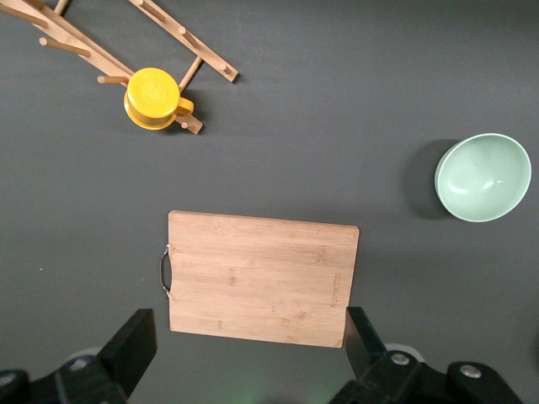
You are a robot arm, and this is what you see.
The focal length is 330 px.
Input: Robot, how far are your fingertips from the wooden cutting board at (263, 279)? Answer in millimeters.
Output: 430 millimeters
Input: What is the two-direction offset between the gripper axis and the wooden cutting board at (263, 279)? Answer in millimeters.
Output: left: 7 millimeters and down: 108 millimeters
